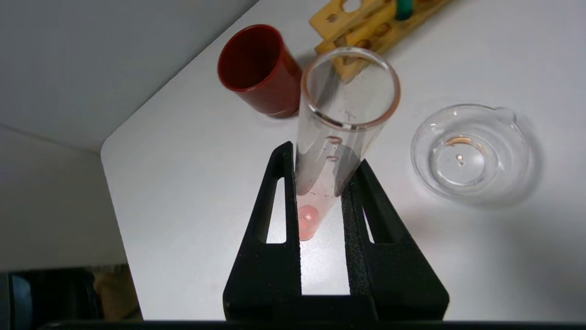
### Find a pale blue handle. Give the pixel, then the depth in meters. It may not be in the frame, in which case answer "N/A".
N/A

